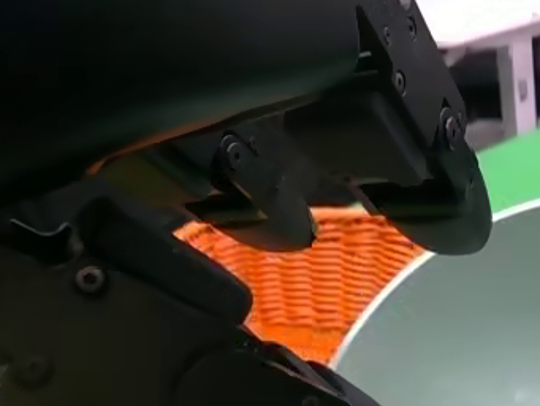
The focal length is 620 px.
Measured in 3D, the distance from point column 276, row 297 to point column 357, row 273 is 73 millimetres.
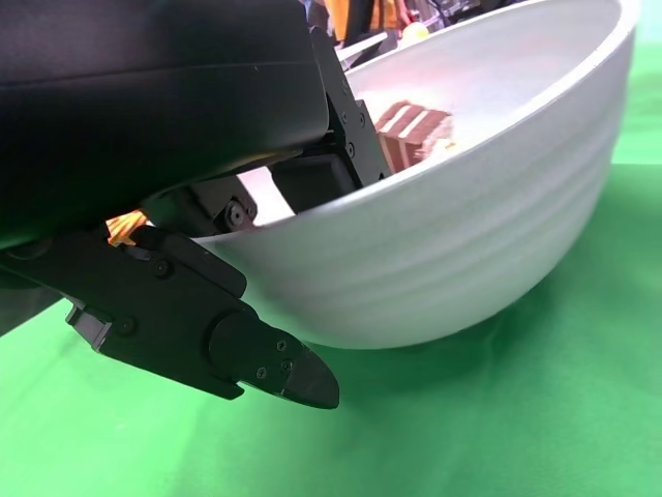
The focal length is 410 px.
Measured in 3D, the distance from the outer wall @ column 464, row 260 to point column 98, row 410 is 233 millimetres.
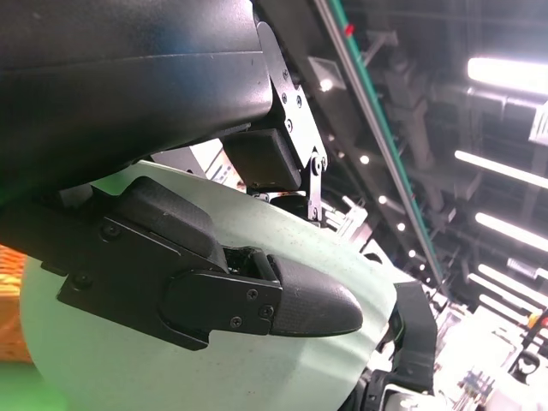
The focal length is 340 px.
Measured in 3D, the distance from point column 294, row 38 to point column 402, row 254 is 4004 millimetres.
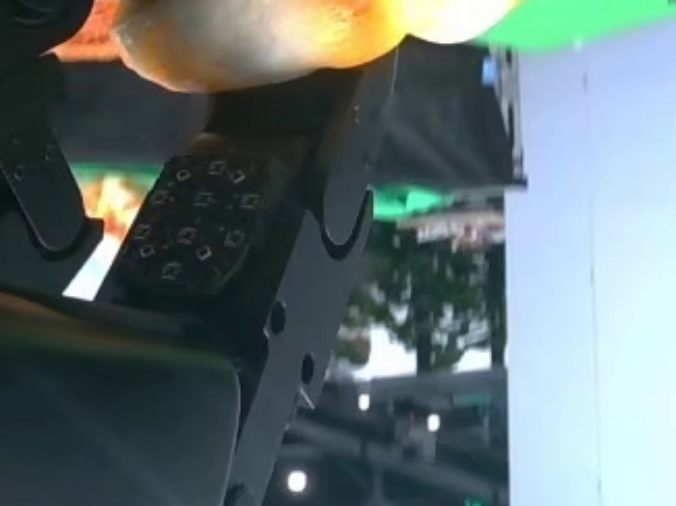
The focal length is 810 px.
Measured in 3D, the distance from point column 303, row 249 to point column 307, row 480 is 5087 millimetres.
